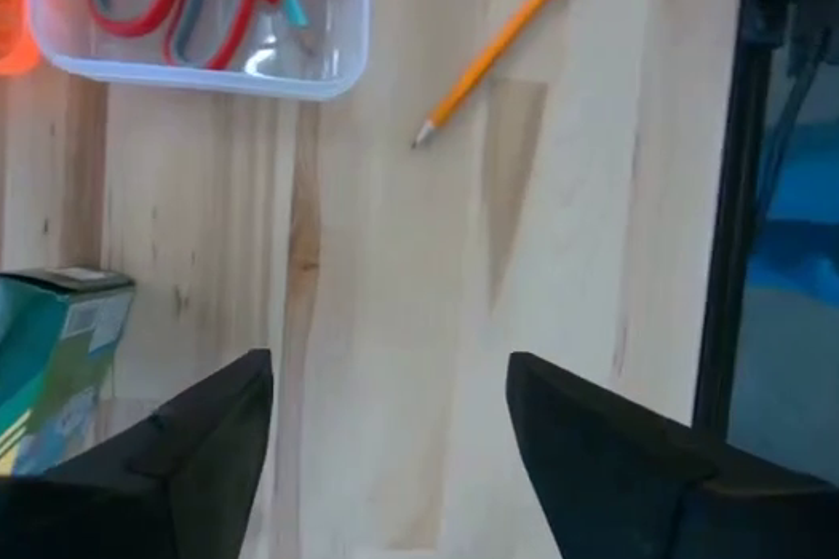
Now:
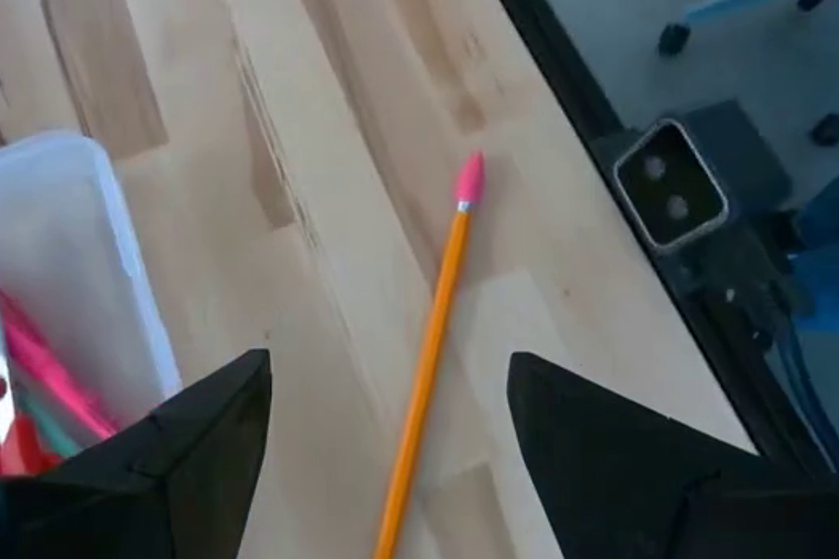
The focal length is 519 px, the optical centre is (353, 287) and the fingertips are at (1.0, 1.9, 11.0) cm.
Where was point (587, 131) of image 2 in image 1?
out of view
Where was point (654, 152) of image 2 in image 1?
out of view
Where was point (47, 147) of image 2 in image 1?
out of view
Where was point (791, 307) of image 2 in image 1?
[828, 52]
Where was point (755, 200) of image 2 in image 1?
out of view
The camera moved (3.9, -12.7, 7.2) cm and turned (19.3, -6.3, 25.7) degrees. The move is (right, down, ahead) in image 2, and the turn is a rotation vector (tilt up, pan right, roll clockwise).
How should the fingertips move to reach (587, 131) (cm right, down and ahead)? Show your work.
Match in image 1: out of view, so can't triangulate
Estimated depth ~ 24.7 cm
Right of the camera = (x - centre x) * depth / focal length = (587 - 353) * 24.7 / 519 = 11.1 cm
Down from the camera = (y - centre y) * depth / focal length = (131 - 287) * 24.7 / 519 = -7.4 cm
From the fingertips = (right, down, depth) - fingertips = (11.1, -7.4, 24.7) - (1.0, 1.9, 11.0) = (10.1, -9.3, 13.7) cm
Between the fingers? no
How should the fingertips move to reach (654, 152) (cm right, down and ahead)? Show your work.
Match in image 1: out of view, so can't triangulate
Estimated depth ~ 20.2 cm
Right of the camera = (x - centre x) * depth / focal length = (654 - 353) * 20.2 / 519 = 11.7 cm
Down from the camera = (y - centre y) * depth / focal length = (152 - 287) * 20.2 / 519 = -5.3 cm
From the fingertips = (right, down, depth) - fingertips = (11.7, -5.3, 20.2) - (1.0, 1.9, 11.0) = (10.7, -7.2, 9.2) cm
Between the fingers? no
